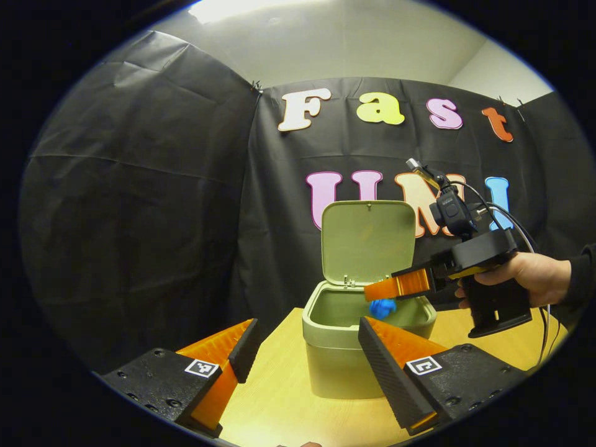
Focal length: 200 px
depth offset the surface at (x=290, y=190) relative to the surface at (x=269, y=341) ... 31 centimetres.
real distance the surface at (x=225, y=236) to the surface at (x=378, y=267) ... 61 centimetres.
depth margin the surface at (x=424, y=219) over the surface at (x=282, y=334) ... 9 centimetres.
camera depth of the surface at (x=225, y=236) ... 76 centimetres.
the surface at (x=269, y=341) distance from the surface at (x=289, y=322) ... 13 centimetres.
the surface at (x=378, y=267) distance from viewpoint ... 36 centimetres.
